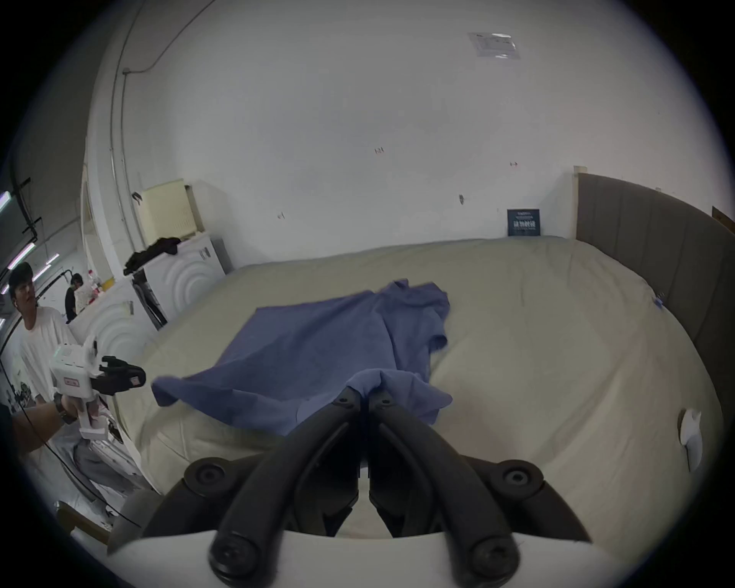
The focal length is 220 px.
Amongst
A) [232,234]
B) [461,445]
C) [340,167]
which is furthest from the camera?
[232,234]

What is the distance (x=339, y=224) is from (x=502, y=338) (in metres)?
0.958

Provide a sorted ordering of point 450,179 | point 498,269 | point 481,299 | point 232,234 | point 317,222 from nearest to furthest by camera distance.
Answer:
point 481,299 < point 498,269 < point 450,179 < point 317,222 < point 232,234

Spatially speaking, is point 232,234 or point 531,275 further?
point 232,234

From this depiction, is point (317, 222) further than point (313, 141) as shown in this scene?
Yes

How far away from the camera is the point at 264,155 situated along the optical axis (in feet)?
3.247

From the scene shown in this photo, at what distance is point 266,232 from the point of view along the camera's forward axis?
1.252 m

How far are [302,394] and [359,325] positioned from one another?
203 millimetres

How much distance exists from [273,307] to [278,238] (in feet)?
2.335

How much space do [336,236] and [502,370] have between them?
40.34 inches

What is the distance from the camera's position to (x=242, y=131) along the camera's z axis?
0.924 metres

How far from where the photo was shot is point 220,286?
42.72 inches

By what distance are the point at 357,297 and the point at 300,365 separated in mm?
250

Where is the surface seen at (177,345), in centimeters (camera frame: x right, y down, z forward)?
(-72.7, 19.4, 61.1)

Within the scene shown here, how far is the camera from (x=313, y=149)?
0.922m

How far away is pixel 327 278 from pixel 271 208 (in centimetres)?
70.3

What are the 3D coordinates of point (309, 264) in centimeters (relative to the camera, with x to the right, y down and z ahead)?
(-28.8, -15.0, 104.8)

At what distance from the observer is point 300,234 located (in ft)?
3.918

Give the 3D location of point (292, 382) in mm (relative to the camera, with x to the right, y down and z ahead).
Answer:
(-148, 173, 390)

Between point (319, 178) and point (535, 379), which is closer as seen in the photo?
point (535, 379)

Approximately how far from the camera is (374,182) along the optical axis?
3.109ft

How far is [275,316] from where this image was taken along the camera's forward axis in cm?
63.8

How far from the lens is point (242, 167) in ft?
3.455
